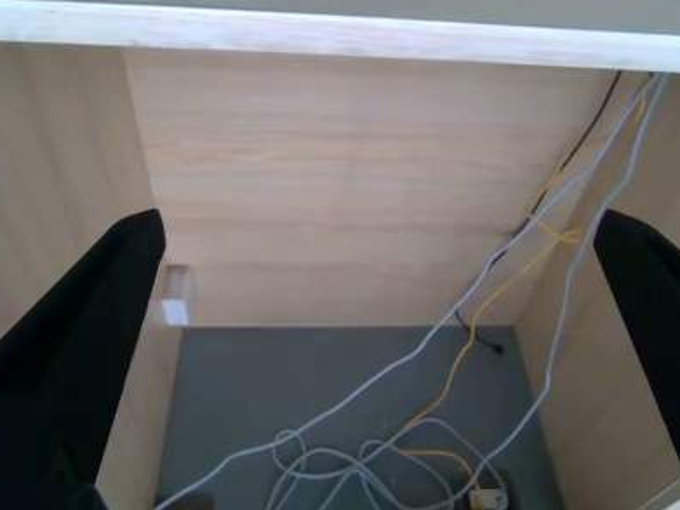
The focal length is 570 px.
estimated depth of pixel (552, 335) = 1104 mm
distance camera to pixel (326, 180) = 943 mm
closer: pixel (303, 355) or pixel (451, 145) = pixel (451, 145)
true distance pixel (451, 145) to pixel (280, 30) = 710 mm
